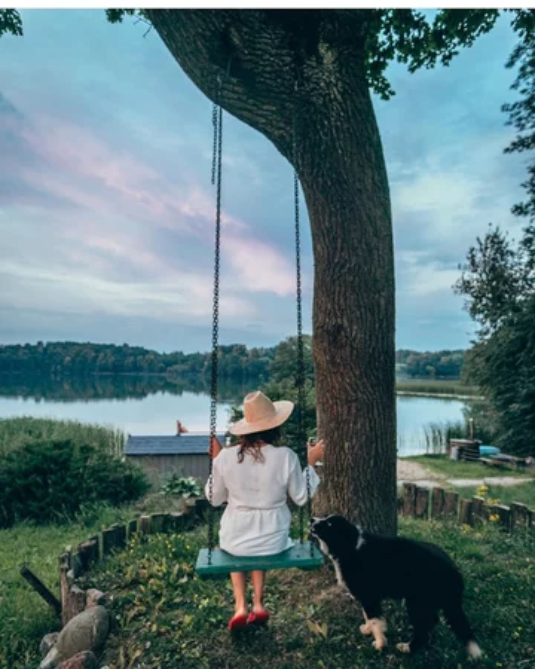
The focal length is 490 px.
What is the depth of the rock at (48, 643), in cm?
357.8
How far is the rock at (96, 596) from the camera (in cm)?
356.3
